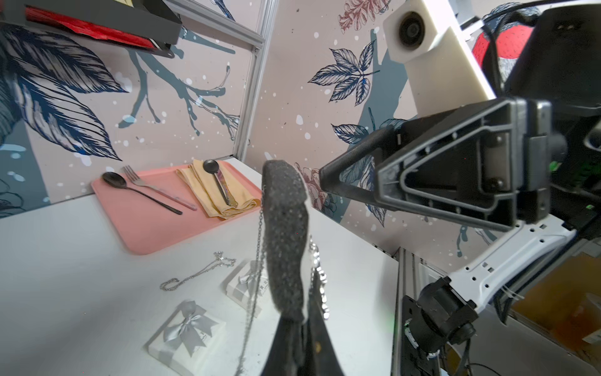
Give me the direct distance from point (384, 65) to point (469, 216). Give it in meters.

approximately 0.616 meters

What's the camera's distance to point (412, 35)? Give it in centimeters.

approximately 14.1 centimeters

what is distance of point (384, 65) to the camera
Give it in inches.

approximately 24.0 inches

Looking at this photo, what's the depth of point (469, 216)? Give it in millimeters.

approximately 114 millimeters

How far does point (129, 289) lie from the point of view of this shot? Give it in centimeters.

approximately 35.3 centimeters

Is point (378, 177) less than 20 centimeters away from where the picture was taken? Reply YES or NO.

YES

